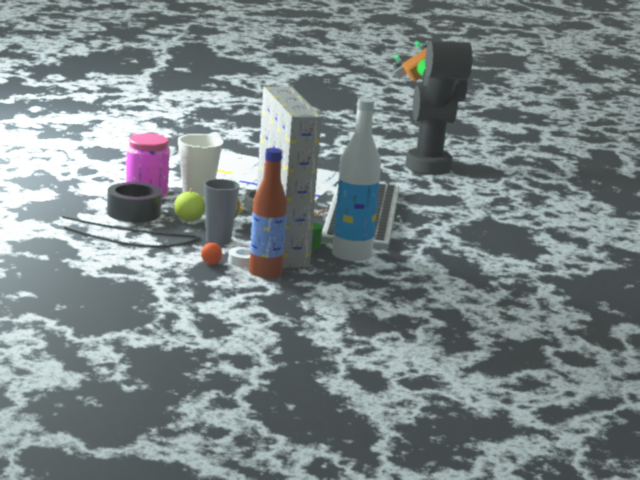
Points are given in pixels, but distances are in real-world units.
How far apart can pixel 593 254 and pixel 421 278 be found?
1.309ft

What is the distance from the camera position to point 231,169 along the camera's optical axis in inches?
128.75

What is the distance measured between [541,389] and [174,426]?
0.593 meters

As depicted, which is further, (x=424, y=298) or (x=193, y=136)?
(x=193, y=136)

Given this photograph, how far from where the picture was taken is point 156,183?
9.945ft

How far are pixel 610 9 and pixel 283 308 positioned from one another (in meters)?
3.051

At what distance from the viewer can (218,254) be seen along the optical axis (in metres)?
2.724

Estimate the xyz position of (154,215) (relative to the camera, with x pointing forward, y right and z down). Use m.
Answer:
(2.933, -0.322, -0.048)

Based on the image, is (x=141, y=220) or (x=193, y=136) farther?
(x=193, y=136)

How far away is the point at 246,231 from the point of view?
291.8 cm

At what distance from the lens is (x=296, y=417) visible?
7.239ft

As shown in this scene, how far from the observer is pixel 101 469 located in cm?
202.2

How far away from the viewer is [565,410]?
2.296 metres

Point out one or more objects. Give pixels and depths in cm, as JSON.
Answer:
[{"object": "bottle", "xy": [269, 220], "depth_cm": 266.3}]

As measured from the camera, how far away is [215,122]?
3598mm

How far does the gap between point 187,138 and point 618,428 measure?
1.218 m

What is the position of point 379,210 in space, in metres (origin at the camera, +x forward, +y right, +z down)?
(3.042, 0.120, -0.060)

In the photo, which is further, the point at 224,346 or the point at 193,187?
the point at 193,187
